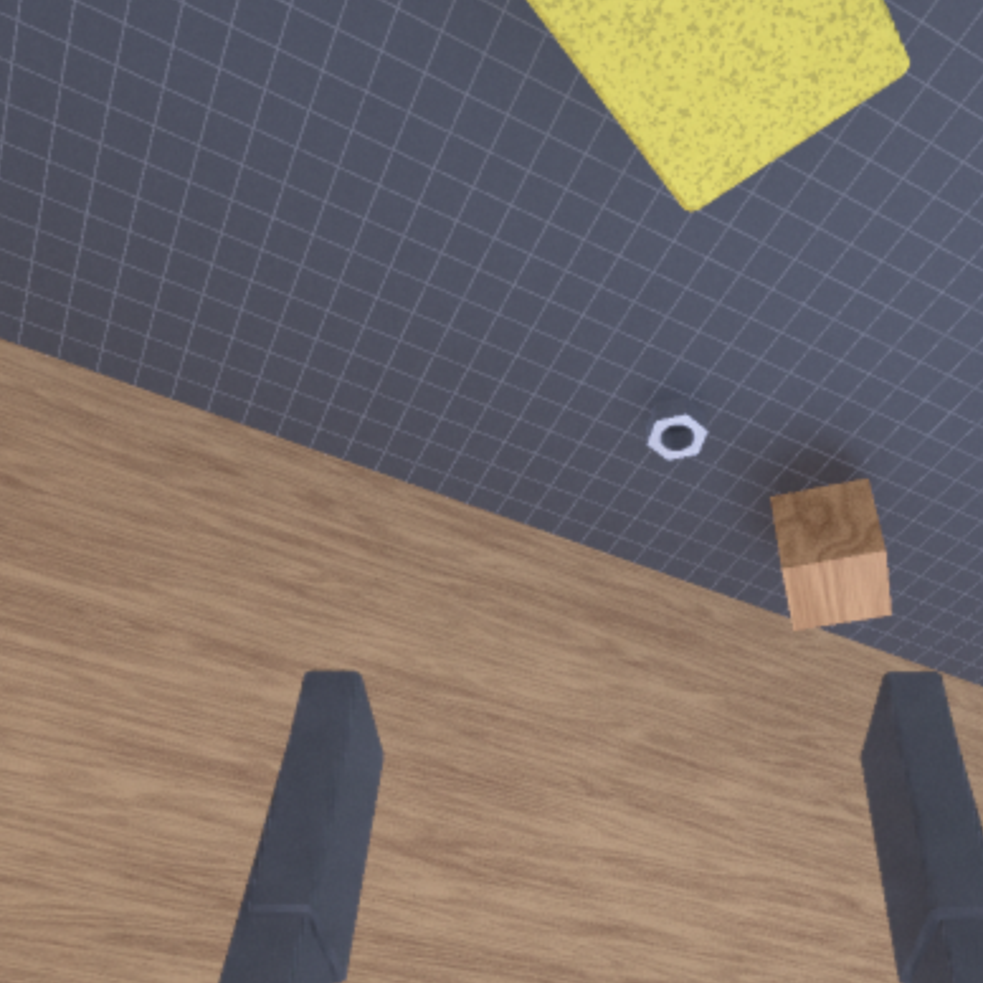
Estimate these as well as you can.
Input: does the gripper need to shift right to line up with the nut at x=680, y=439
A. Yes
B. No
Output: A
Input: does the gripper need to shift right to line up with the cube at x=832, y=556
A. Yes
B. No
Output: A
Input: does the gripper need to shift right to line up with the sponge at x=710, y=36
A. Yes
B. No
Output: A
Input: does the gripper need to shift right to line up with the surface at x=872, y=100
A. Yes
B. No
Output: A
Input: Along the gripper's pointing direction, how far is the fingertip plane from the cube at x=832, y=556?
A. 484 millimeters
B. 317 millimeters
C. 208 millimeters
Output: C
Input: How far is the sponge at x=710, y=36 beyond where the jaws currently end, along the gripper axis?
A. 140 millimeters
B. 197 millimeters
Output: B
